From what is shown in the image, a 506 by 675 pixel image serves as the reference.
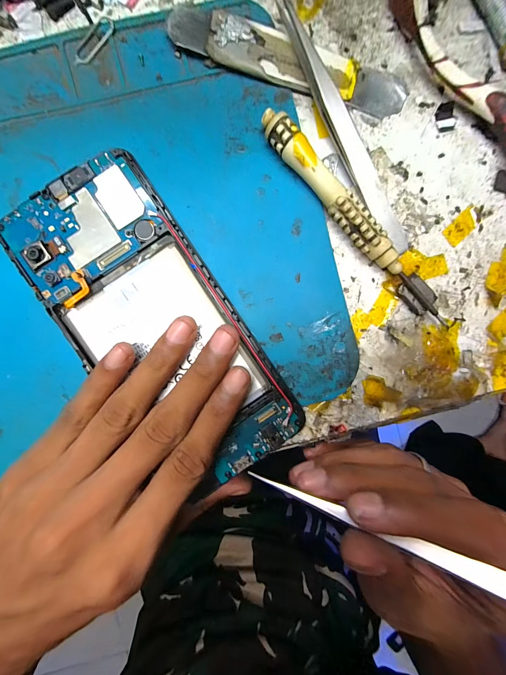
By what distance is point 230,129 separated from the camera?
12.9 cm

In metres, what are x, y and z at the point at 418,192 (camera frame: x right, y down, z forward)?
(0.083, -0.073, 0.133)

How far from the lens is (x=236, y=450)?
124 millimetres

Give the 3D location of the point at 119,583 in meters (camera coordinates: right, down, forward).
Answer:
(-0.044, 0.082, 0.089)

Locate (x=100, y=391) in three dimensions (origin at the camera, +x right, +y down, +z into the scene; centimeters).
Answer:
(-6.4, 2.2, 11.2)

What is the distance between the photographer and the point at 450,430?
1023mm

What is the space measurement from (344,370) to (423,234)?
7.9 centimetres

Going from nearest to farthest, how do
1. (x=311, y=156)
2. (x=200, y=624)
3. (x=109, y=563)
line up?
(x=109, y=563) < (x=311, y=156) < (x=200, y=624)

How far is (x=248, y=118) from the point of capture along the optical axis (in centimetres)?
12.9

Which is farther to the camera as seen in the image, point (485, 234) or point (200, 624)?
point (200, 624)

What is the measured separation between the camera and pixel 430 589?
114 mm

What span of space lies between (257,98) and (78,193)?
0.10 m

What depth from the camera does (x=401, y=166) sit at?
13.3cm

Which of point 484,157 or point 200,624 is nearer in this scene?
point 484,157

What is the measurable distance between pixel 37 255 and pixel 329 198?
0.442 ft

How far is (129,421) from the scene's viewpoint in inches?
4.25

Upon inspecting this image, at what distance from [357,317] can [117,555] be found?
0.14 metres

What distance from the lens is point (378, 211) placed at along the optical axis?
131 mm

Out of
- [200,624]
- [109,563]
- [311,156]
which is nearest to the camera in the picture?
[109,563]

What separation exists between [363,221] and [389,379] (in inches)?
2.99

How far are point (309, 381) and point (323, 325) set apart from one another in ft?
0.09

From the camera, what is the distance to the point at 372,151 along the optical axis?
0.13 meters
